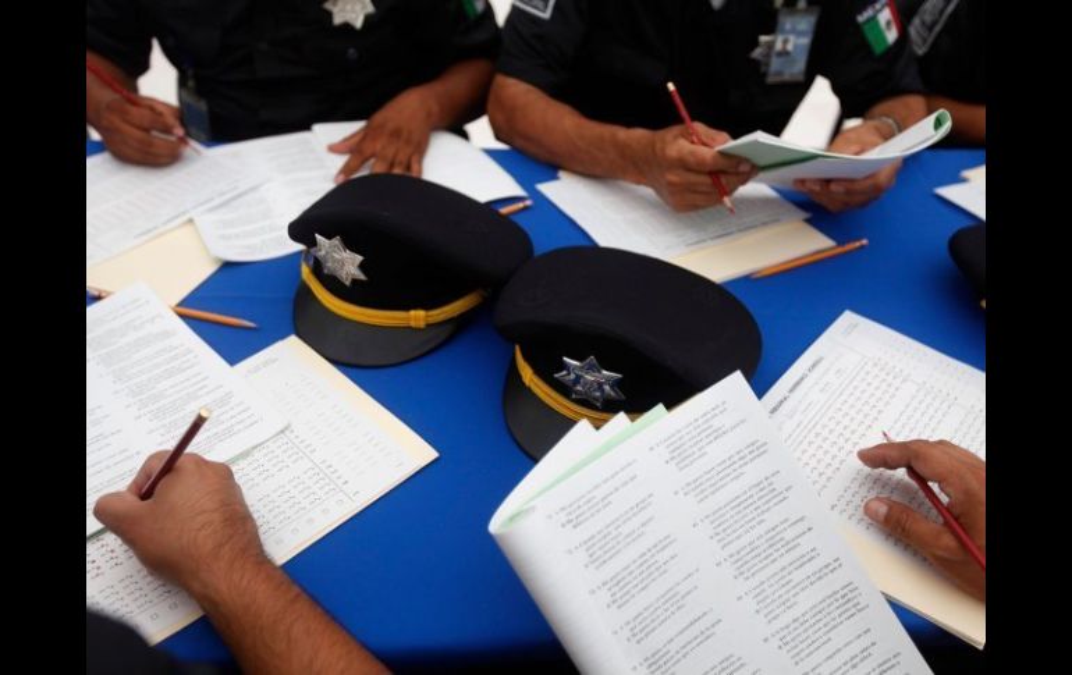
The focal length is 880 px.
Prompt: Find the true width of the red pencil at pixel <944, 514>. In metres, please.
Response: 0.008

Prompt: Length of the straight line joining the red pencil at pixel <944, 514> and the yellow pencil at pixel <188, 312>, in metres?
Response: 0.689

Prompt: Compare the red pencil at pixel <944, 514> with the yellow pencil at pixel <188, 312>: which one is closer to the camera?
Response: red pencil

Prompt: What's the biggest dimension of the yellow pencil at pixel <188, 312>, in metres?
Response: 0.166

